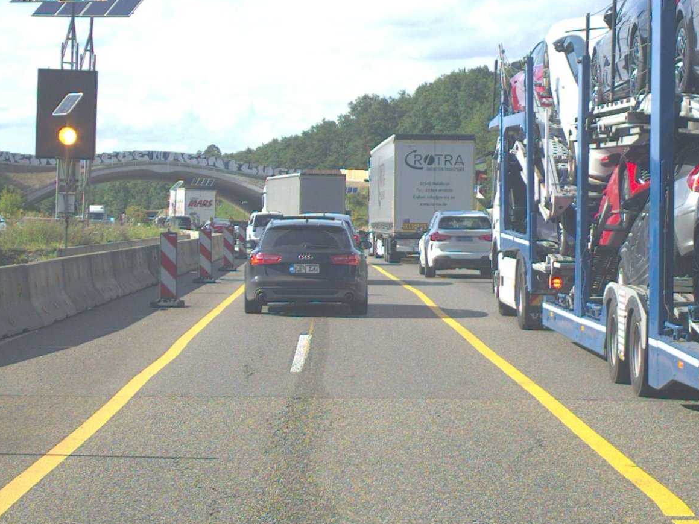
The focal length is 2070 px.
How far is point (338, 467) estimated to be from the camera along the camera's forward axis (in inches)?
491

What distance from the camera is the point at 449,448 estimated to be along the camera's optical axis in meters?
13.4

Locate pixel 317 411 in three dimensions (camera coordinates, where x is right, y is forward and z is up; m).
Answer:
(-0.25, 15.88, -1.14)

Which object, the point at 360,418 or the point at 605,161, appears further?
the point at 605,161

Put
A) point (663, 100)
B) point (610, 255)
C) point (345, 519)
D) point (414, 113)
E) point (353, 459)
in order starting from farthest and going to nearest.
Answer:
point (414, 113) > point (610, 255) > point (663, 100) > point (353, 459) > point (345, 519)

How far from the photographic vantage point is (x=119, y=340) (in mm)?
24088

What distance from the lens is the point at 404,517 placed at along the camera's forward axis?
10430mm

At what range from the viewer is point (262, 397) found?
16.9m

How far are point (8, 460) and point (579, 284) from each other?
1372 cm

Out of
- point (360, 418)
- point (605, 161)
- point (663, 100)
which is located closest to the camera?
point (360, 418)

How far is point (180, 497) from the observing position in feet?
36.3

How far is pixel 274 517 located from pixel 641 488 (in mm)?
2279

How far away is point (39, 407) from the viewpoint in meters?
16.0

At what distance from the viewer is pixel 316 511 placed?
415 inches

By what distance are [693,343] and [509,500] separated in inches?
193

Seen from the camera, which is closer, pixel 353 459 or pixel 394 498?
pixel 394 498

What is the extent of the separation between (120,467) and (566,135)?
46.6 feet

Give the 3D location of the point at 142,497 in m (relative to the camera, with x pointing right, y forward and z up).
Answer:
(-1.11, 11.09, -1.25)

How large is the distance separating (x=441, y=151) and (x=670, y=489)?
53.1 metres

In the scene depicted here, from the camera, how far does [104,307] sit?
30.9m

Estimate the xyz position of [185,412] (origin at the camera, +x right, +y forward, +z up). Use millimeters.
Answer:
(-1237, 15621, -1128)

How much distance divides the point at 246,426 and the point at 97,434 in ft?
3.53

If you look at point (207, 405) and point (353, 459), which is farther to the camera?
point (207, 405)
